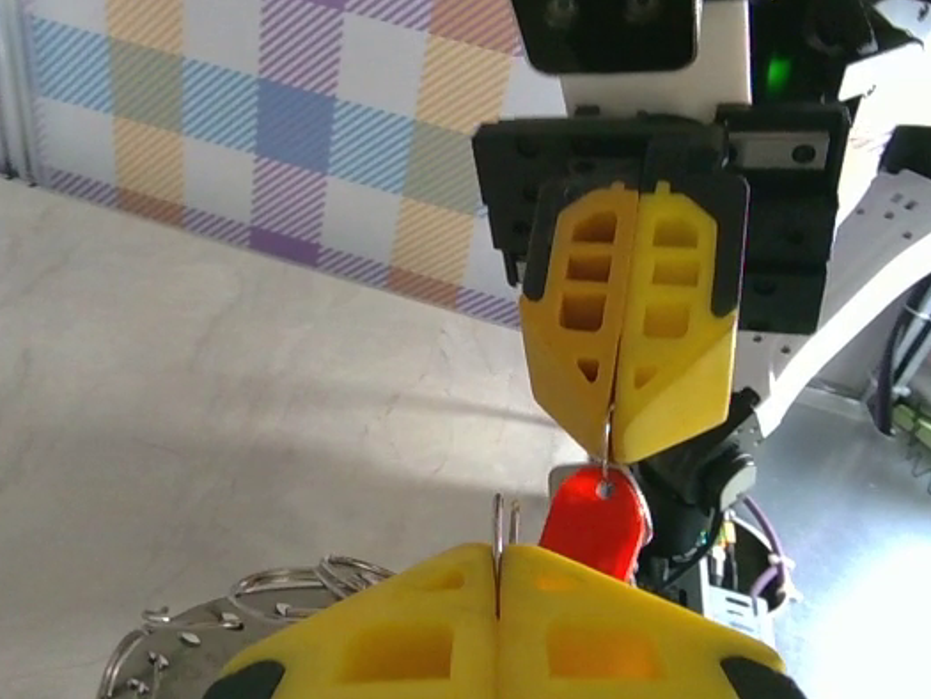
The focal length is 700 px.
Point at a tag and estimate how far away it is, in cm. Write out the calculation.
Pixel: (598, 524)
Edge pixels: (553, 496), (649, 537)
Apparent size = √((649 - 553)² + (537 - 496)²) = 104 px
Physical size ≈ 2.2 cm
Distance = focal length · physical size / apparent size = 700 · 2.2 / 104 = 14.8 cm
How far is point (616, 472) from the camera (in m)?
0.150
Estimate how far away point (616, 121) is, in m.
0.192
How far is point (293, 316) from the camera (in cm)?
67.2
